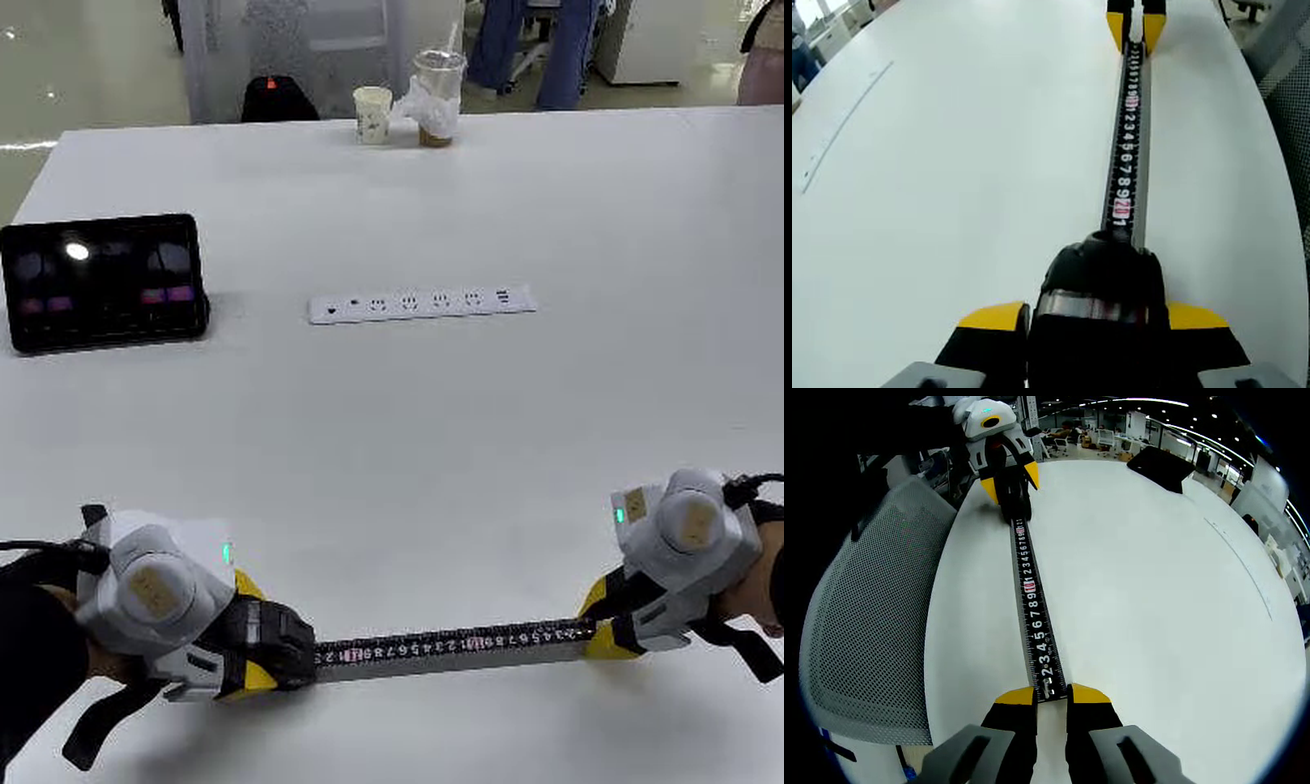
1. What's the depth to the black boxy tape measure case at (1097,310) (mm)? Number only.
86
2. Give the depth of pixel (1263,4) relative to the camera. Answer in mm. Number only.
1010
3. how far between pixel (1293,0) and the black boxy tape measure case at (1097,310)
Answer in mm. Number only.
333
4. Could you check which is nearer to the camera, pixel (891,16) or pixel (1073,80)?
pixel (1073,80)
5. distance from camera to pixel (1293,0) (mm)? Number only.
152
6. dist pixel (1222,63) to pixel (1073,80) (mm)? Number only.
173
